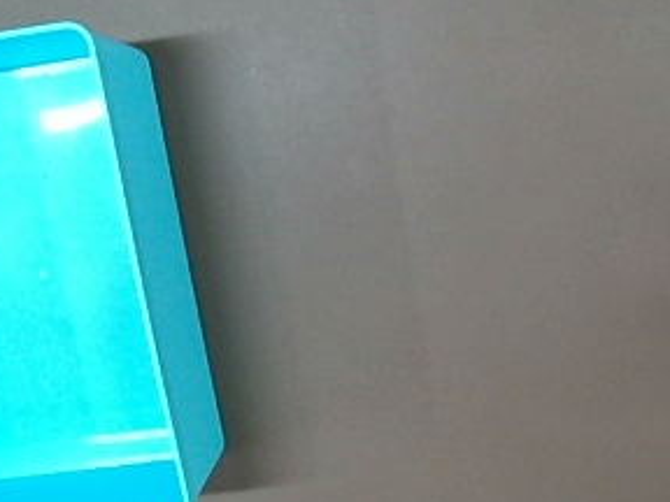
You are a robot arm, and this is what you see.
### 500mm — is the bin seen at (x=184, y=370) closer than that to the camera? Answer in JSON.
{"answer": false}

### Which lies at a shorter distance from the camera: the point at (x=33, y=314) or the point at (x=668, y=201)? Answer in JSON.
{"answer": "point at (x=668, y=201)"}

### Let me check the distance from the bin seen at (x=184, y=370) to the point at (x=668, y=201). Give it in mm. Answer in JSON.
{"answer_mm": 355}

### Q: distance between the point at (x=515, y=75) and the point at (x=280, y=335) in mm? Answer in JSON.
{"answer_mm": 253}

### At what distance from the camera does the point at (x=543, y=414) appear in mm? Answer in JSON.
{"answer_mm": 646}

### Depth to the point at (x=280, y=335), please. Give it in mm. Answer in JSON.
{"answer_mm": 676}

